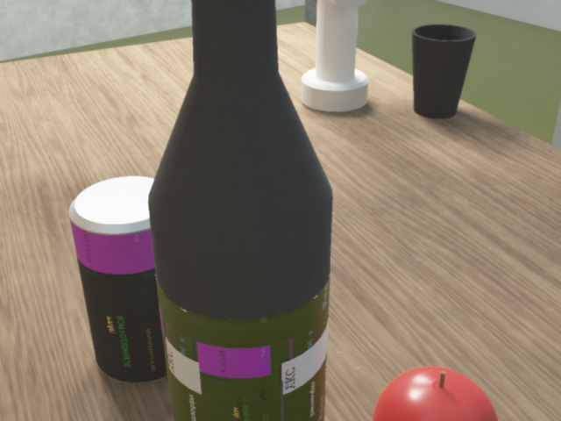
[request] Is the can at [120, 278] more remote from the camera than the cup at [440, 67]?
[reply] No
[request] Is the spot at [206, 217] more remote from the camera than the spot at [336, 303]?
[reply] No
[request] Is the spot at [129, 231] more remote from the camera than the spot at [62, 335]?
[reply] No
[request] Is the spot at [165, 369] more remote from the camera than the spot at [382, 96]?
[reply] No
